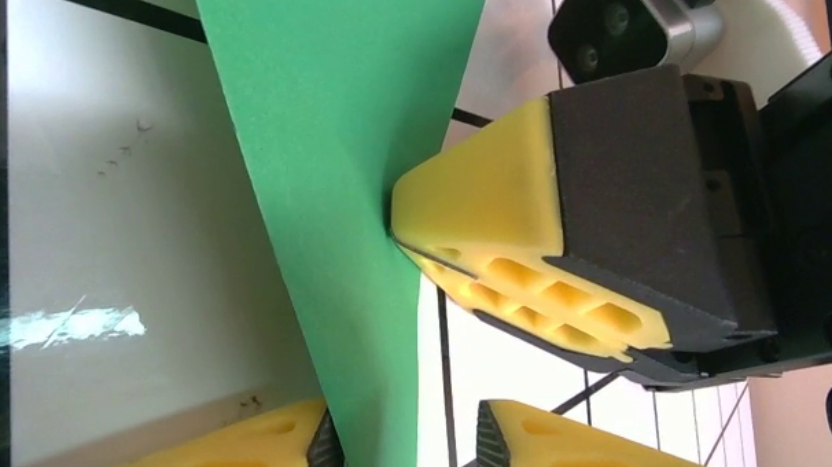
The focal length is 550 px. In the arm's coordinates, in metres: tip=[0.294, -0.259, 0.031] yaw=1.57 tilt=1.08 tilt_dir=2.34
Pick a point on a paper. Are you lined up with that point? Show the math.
Paper: at (379, 430)
Where the gripper would land if it went straight down: (320, 412)
Gap right in the picture ≈ 0.013 m
Gap up in the picture ≈ -0.005 m
Picture right, in the arm's axes = (cos(yaw), sin(yaw)) = (cos(1.57), sin(1.57)) = (0.001, 1.000)
Picture up, in the arm's axes = (-sin(yaw), cos(yaw)) = (-1.000, 0.001)
Move = gap right · picture right + gap up · picture up = 0.013 · (0.001, 1.000) + (-0.005) · (-1.000, 0.001) = (0.005, 0.013) m
Goal = tip + move = (0.294, -0.259) + (0.005, 0.013) = (0.299, -0.246) m
Length of the move = √(0.005² + 0.013²) = 0.014 m
Lined up (within 0.02 m)? 0.014 < 0.02, so yes
